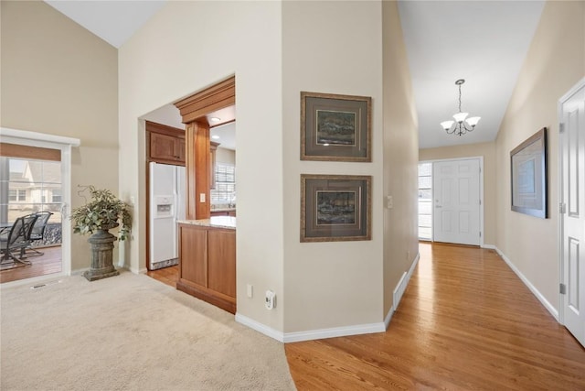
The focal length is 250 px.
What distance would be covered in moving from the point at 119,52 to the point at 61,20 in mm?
758

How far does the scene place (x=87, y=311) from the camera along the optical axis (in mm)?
2625

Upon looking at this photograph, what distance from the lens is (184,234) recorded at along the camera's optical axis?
317 centimetres

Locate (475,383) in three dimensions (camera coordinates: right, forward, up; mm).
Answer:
(1172, 1603, -1198)

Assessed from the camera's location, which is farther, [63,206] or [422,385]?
[63,206]

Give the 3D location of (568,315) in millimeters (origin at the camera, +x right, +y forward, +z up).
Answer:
(2469, 2246, -1073)

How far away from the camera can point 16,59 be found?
3.40 meters

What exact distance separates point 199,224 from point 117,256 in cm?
252

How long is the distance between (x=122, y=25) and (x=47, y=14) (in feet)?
3.14

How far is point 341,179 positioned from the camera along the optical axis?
2.12 metres

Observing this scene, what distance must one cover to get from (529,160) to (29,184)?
22.3 feet

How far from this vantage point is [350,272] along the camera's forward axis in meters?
2.16

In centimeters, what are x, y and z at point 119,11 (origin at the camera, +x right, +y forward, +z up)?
(-253, 366, 268)

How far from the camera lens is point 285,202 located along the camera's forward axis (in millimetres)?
2066

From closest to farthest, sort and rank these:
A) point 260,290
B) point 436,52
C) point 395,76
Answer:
point 260,290
point 395,76
point 436,52

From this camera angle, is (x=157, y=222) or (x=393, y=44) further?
(x=157, y=222)

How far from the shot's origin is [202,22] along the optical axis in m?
2.91

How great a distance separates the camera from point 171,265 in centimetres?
431

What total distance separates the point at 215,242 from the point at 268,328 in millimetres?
1087

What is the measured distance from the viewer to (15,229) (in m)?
3.55

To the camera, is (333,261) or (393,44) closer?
(333,261)

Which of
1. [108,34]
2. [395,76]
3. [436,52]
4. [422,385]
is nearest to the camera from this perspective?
[422,385]

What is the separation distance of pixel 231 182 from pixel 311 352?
5.59m
